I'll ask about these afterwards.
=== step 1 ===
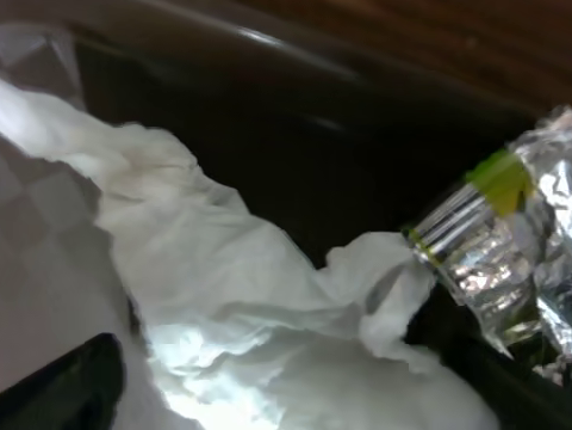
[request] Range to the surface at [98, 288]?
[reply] 10.2cm
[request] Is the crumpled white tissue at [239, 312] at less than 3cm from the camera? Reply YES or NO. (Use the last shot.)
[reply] NO
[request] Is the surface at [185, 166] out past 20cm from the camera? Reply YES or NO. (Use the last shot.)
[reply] NO
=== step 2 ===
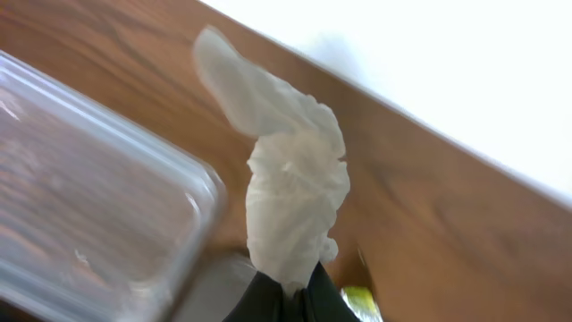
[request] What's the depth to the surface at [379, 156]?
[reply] 38.5cm
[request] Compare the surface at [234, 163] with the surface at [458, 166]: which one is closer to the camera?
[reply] the surface at [234, 163]
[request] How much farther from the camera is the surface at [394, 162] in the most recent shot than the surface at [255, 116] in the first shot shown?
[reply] 29.4cm
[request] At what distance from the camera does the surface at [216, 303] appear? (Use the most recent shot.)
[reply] 28.8cm
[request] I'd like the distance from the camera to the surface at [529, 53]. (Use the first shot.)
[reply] 8.9cm
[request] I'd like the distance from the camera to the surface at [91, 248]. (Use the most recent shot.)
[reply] 28.0cm
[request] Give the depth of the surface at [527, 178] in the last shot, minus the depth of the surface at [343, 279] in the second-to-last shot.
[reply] 34.2cm
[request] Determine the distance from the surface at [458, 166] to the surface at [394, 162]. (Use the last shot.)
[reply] 10.1cm
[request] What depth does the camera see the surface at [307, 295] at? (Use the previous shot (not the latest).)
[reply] 7.7cm
